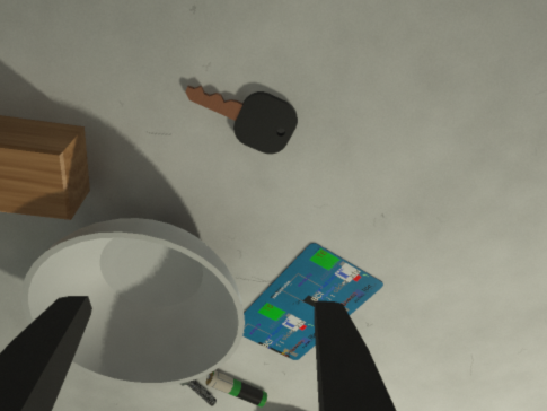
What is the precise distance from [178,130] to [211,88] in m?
0.03

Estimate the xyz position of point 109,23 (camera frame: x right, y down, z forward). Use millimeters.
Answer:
(-67, -74, 185)

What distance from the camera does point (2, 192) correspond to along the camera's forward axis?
197 mm

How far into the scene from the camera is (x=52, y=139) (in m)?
0.19

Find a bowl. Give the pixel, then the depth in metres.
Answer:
[142, 300], 0.266 metres

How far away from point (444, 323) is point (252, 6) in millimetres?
217

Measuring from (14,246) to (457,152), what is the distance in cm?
23.8

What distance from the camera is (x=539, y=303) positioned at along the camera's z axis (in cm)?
27.3

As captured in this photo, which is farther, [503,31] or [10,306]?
[10,306]

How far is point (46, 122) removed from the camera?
20.6 cm

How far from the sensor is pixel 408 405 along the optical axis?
1.086ft

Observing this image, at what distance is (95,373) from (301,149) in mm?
164

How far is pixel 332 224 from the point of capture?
240mm

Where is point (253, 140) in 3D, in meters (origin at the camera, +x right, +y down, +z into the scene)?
(-0.009, -0.030, 0.210)

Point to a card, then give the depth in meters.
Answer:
(296,297), 0.269 meters

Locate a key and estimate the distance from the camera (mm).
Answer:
[253, 117], 204 mm

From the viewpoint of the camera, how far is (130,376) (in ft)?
0.83

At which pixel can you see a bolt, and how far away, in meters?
(201, 392), 0.311 meters

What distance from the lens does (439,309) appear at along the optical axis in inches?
10.87

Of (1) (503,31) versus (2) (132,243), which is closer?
(1) (503,31)

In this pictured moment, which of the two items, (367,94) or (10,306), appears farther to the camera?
(10,306)

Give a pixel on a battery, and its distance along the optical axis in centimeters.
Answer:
[237,388], 30.6 centimeters
